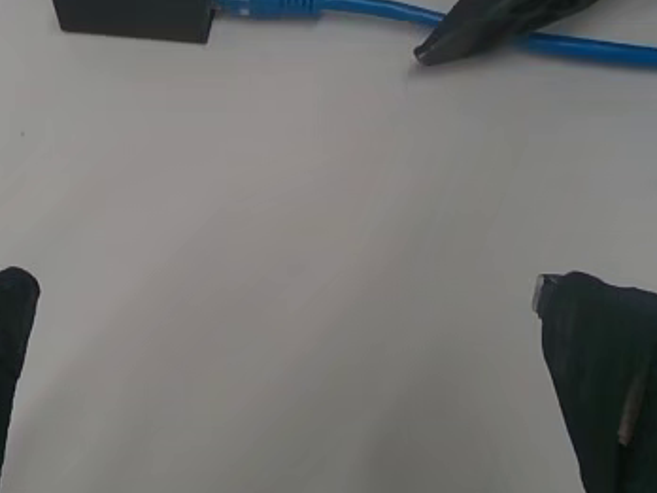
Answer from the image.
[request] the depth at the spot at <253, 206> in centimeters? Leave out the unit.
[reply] 18.4
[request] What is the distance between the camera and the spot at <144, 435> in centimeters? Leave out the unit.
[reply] 15.3
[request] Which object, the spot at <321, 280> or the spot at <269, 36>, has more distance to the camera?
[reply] spot at <269, 36>
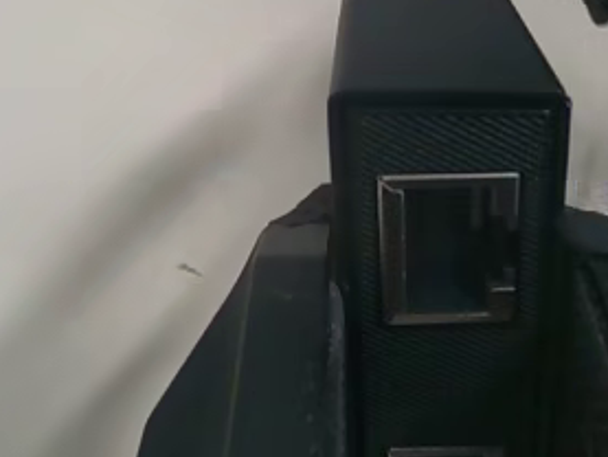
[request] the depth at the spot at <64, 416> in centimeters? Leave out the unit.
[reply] 21.7
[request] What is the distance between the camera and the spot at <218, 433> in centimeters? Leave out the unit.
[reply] 6.5
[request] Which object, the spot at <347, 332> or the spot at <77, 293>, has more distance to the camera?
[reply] spot at <77, 293>
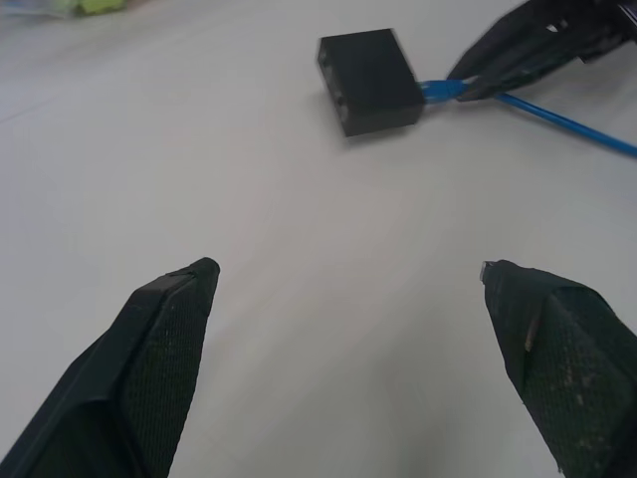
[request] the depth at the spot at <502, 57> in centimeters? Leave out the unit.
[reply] 22.3
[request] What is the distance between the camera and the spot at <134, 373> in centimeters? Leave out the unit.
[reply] 6.0
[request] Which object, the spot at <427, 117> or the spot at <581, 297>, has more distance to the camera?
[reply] spot at <427, 117>
